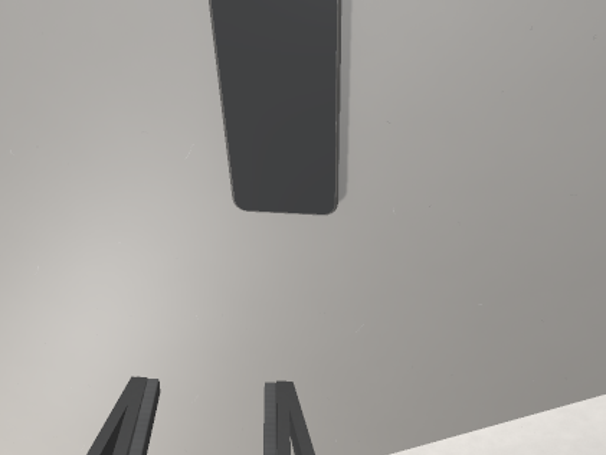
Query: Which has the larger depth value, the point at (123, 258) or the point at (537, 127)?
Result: Of the point at (123, 258) and the point at (537, 127), the more remote from the camera is the point at (123, 258).
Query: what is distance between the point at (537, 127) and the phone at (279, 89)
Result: From the point at (537, 127) to the phone at (279, 89) it is 15.5 centimetres.
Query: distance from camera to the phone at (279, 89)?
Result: Measured from the camera, the phone at (279, 89) is 37.4 centimetres away.
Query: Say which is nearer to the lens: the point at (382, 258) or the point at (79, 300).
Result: Out of the point at (382, 258) and the point at (79, 300), closest to the camera is the point at (382, 258).
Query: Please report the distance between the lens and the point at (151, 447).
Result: The camera is separated from the point at (151, 447) by 65.7 centimetres.
